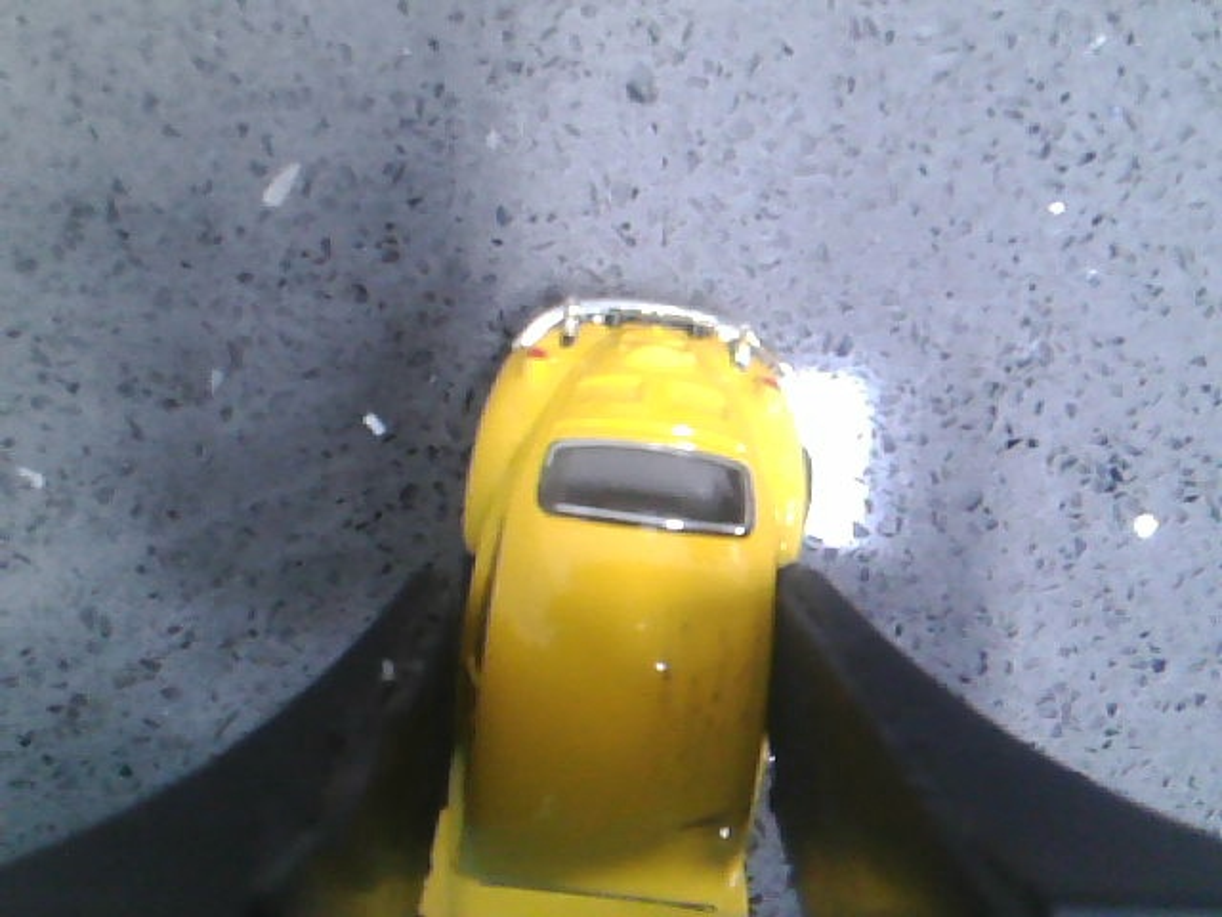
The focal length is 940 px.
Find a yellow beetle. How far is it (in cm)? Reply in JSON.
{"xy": [634, 514], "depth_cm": 9.9}
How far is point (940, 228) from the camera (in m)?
0.137
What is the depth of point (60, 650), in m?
0.136
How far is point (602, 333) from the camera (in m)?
0.121
